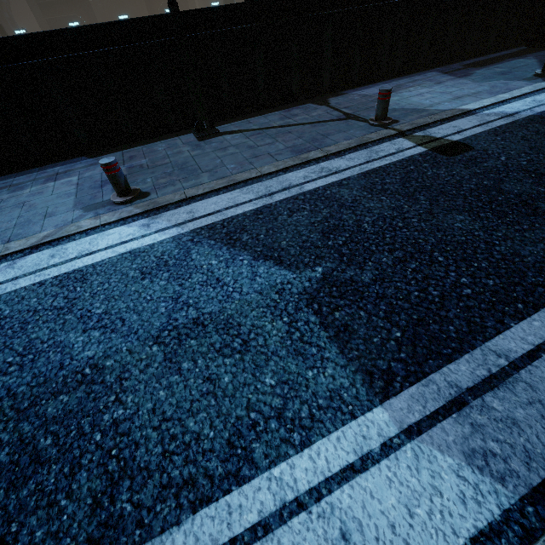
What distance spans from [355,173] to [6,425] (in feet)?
15.4

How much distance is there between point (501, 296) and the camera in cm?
235

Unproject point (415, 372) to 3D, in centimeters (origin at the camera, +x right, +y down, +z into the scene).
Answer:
(104, 72, 197)

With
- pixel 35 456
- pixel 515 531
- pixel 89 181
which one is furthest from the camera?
pixel 89 181

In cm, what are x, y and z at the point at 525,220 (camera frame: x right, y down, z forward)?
(280, -58, 301)

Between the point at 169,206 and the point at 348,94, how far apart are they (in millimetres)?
6014

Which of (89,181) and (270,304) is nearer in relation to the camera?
(270,304)

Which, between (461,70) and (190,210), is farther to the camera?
(461,70)

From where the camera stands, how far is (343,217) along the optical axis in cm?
339

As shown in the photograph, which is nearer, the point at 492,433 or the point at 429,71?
the point at 492,433

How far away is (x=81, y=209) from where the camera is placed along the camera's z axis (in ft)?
13.9

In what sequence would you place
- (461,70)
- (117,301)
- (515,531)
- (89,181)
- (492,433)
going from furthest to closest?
(461,70) → (89,181) → (117,301) → (492,433) → (515,531)

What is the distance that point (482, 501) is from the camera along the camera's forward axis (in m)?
1.48

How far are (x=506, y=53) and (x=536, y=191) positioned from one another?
9.07 m

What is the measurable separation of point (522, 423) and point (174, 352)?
246 centimetres

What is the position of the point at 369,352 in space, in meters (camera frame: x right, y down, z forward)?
(0.75, 0.62, 2.11)

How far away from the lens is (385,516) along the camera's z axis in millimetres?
1459

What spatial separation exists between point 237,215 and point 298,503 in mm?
3050

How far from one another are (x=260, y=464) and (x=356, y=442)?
61 centimetres

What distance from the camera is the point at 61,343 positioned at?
2475 mm

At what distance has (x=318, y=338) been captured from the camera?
225 centimetres

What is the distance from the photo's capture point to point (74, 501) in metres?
1.64

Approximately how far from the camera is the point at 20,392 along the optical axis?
2.18 m
